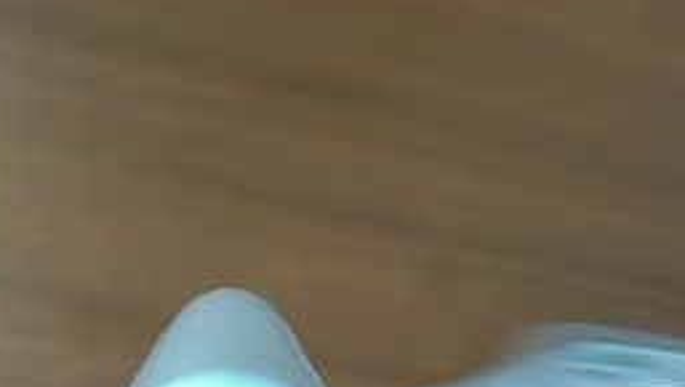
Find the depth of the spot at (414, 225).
The spot at (414, 225) sits 31.3 cm from the camera.

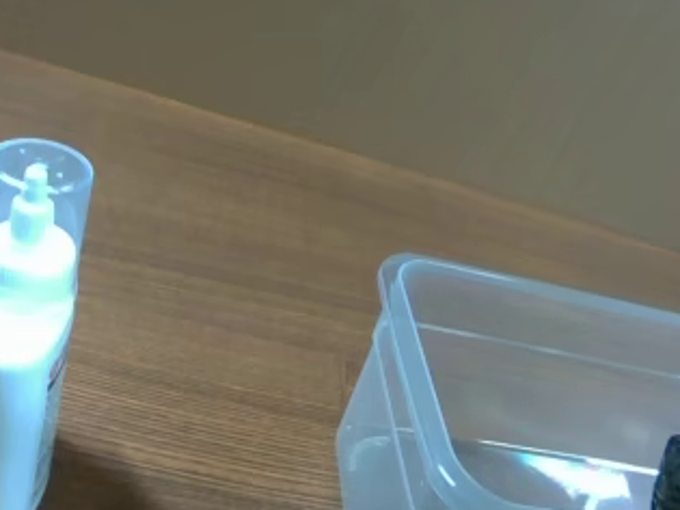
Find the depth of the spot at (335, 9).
The spot at (335, 9) sits 54.7 cm from the camera.

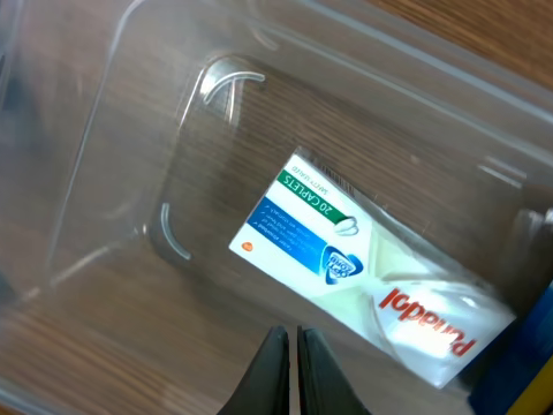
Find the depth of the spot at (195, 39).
The spot at (195, 39) sits 17.7 cm from the camera.

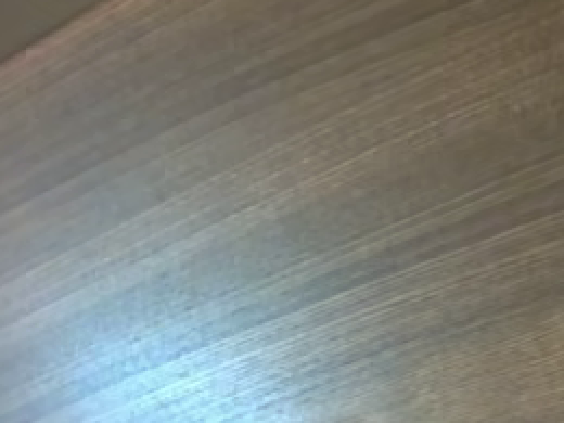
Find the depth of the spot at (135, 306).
The spot at (135, 306) sits 45.7 cm from the camera.

